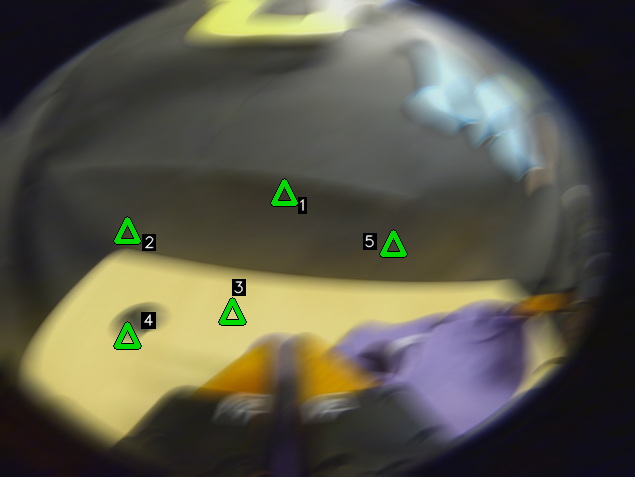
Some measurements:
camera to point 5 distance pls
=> 0.374 m
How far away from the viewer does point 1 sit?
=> 0.298 m
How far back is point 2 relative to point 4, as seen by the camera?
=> 0.127 m
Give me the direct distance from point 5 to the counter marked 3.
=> 0.299 m
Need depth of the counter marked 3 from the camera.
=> 0.259 m
